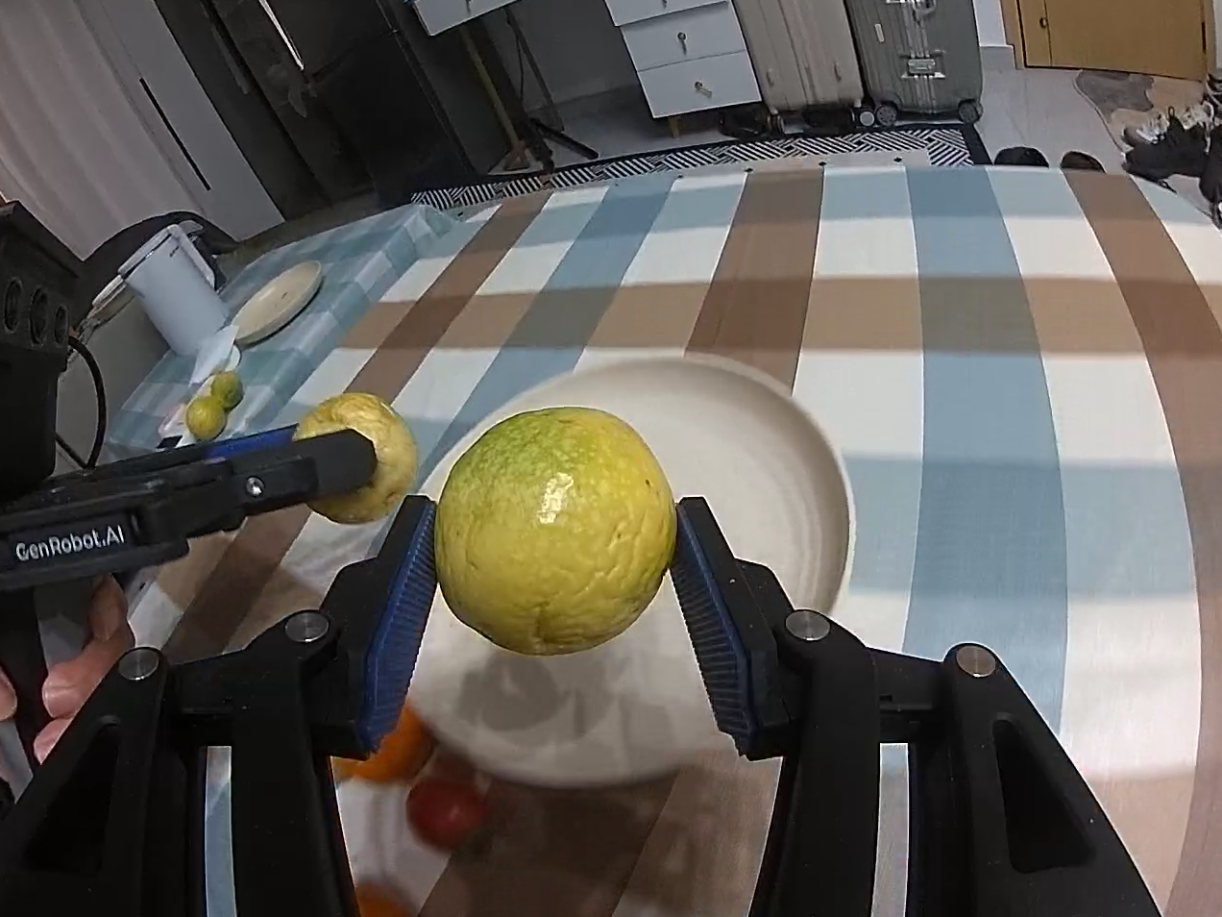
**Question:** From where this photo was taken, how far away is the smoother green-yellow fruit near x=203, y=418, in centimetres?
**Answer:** around 66.0 centimetres

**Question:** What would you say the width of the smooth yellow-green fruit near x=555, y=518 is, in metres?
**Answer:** around 0.042 metres

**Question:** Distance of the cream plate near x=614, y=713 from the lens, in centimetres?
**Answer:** around 18.6 centimetres

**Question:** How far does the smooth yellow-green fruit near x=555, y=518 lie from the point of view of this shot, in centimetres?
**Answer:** around 9.3 centimetres

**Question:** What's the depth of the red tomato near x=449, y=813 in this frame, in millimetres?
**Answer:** around 156 millimetres

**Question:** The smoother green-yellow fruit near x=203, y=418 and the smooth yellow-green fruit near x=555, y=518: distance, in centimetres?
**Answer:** around 72.6 centimetres

